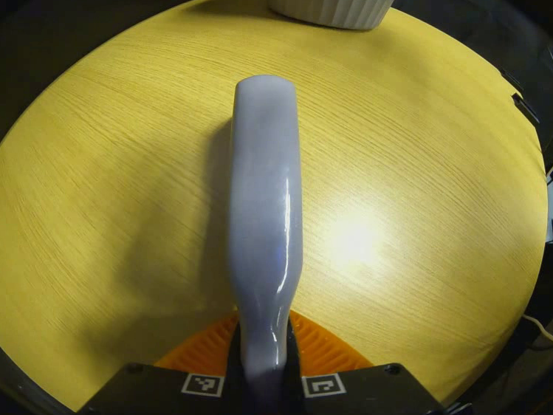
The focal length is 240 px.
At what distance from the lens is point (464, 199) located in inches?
6.82

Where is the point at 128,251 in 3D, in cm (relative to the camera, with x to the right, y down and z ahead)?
(-10.2, 3.4, 13.7)

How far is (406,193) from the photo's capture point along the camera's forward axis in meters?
0.166

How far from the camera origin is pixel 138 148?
150 millimetres

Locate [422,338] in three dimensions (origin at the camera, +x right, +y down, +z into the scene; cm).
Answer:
(12.6, 12.5, 14.2)

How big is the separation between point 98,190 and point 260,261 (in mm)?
140

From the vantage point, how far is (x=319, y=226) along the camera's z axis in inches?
6.08

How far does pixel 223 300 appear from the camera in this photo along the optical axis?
140mm

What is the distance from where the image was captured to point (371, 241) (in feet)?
0.511

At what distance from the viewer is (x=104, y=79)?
0.161 meters

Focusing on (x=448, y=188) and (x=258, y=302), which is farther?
(x=448, y=188)

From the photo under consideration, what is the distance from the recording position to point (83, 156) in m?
0.142

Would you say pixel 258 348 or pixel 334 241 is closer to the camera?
pixel 258 348

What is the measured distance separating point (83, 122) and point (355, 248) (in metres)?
0.259

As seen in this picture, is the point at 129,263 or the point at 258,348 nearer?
the point at 258,348

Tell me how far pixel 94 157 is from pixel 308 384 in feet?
0.695

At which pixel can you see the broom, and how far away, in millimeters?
[266, 191], 97 millimeters

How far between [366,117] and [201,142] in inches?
5.35

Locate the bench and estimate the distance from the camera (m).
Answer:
(103,184), 0.140 m
